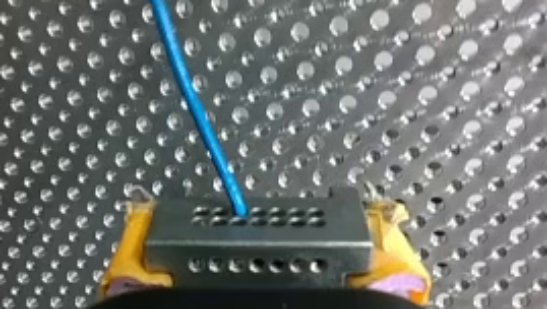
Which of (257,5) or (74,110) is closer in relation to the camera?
(257,5)

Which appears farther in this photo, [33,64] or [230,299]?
[33,64]

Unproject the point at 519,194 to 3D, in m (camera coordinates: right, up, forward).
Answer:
(0.126, -0.021, 0.317)

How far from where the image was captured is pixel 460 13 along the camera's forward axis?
0.981 feet

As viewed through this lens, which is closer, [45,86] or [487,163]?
[487,163]

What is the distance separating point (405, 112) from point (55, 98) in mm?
205

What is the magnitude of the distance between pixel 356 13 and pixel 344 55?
0.84 inches

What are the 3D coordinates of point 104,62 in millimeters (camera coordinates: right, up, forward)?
(-96, 53, 352)

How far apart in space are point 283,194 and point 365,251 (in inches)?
9.60

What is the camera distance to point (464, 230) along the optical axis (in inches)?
13.04

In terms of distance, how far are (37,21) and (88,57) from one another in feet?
0.117

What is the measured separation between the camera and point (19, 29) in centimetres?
36.0

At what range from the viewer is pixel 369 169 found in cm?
33.3

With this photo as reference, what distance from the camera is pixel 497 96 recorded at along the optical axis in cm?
30.4

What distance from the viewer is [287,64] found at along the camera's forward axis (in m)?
0.325

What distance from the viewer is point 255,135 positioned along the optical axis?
1.126 ft

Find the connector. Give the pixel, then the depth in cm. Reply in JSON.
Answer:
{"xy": [255, 238], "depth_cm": 10.9}

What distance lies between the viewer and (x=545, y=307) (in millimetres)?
335
